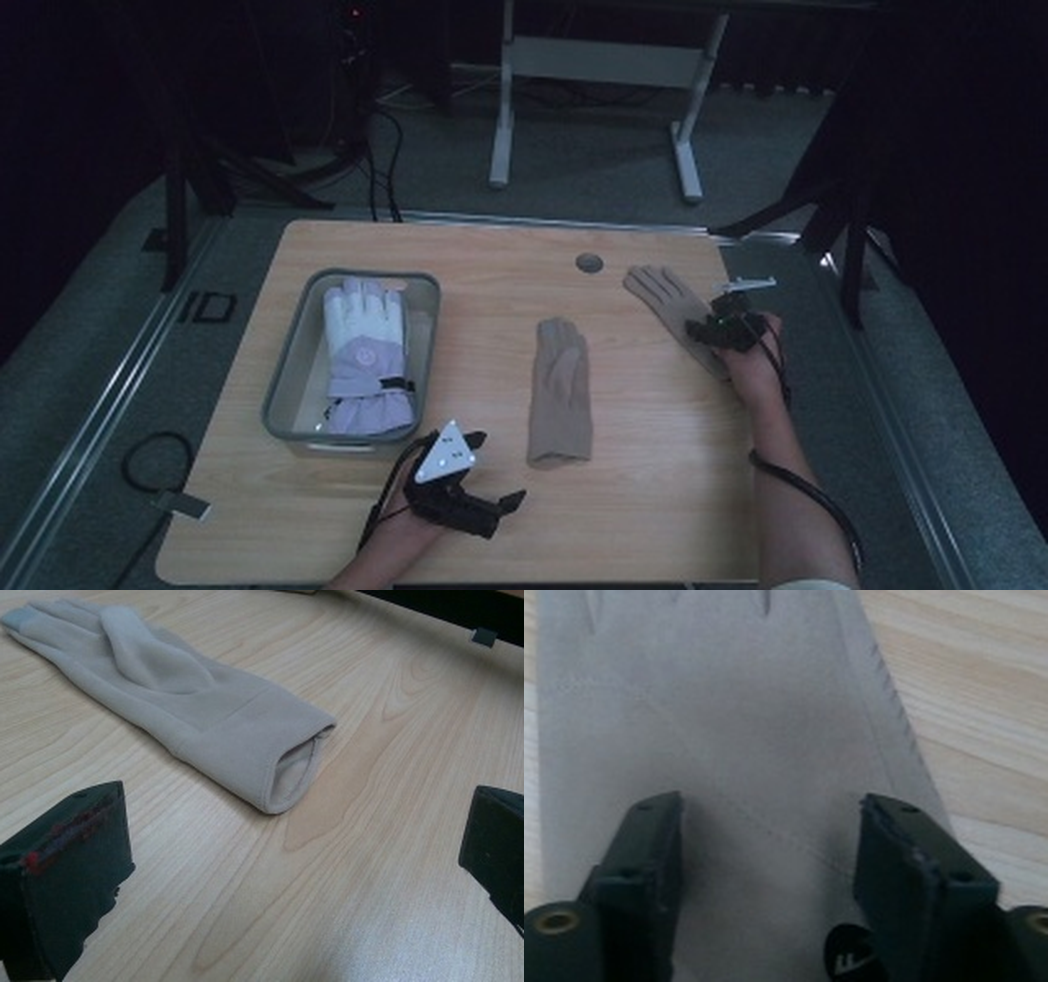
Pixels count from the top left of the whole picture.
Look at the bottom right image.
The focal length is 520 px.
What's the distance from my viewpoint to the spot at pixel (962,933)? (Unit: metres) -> around 0.071 metres
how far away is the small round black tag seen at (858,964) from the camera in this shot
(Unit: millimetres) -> around 94 millimetres
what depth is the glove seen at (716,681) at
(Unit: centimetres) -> around 11.5 centimetres
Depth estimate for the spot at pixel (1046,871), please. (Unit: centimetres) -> around 12.5 centimetres
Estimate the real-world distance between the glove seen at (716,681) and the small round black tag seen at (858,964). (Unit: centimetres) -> around 6.5 centimetres
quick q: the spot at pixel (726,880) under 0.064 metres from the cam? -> no
